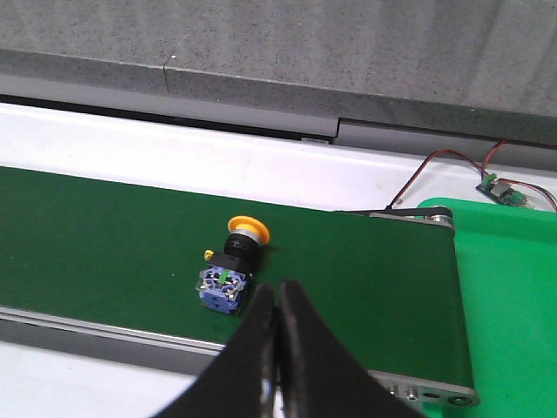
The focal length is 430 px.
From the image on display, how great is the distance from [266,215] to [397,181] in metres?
0.210

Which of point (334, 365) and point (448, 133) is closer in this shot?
point (334, 365)

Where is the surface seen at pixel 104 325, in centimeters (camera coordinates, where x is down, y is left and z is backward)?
(9.6, 13.0, -32.9)

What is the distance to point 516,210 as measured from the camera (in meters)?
0.468

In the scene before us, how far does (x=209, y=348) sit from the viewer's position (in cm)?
32.0

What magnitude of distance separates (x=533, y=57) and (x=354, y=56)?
0.244 metres

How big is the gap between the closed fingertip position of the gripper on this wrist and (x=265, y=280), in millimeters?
243

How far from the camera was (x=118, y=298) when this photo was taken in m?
0.342

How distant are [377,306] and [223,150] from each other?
30.7 centimetres

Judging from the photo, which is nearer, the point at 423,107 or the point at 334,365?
the point at 334,365

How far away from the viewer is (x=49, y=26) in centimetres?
59.5

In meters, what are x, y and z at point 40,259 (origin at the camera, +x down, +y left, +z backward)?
(0.051, 0.198, -0.364)

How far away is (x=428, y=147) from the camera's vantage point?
564 millimetres

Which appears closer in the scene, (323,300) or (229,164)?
(323,300)

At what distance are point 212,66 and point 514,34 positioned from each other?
441mm

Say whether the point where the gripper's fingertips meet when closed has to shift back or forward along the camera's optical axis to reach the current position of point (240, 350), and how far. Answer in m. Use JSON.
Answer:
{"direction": "back", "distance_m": 0.038}

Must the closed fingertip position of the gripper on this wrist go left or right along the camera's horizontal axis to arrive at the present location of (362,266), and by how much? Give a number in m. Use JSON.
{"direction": "right", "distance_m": 0.072}

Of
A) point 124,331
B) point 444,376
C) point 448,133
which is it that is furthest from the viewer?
point 448,133

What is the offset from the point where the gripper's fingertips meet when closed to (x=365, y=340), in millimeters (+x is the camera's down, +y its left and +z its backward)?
(75, -65, -207)

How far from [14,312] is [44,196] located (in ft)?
0.397

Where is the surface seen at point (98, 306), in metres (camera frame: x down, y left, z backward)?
(0.084, 0.138, -0.337)

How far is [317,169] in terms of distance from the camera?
0.546 m

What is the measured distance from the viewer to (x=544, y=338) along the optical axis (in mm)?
397

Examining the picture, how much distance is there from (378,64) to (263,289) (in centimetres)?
50.9

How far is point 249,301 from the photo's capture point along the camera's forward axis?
0.343 meters

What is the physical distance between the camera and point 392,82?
52.6 centimetres

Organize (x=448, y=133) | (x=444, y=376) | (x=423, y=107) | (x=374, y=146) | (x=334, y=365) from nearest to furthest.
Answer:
(x=334, y=365) → (x=444, y=376) → (x=423, y=107) → (x=448, y=133) → (x=374, y=146)
